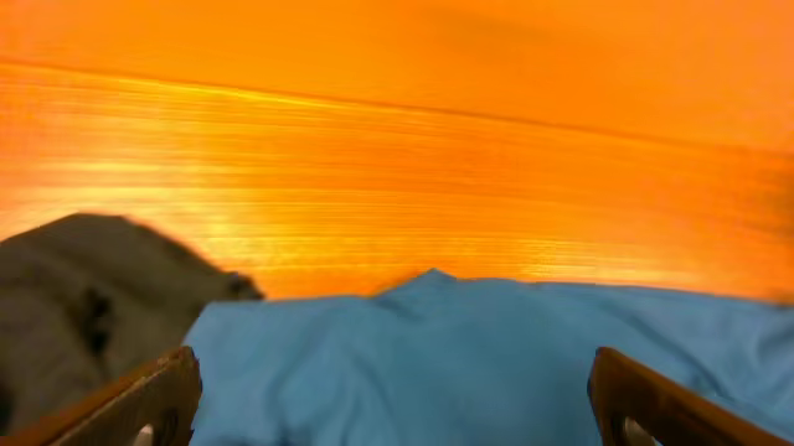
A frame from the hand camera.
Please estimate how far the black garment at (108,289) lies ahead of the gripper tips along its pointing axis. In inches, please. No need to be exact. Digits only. 7
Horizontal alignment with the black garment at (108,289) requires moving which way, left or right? left
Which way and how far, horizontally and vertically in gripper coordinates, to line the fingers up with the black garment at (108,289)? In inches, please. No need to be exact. left: 8 / down: 4
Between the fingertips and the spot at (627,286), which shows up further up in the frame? the spot at (627,286)
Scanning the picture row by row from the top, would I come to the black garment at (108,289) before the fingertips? yes
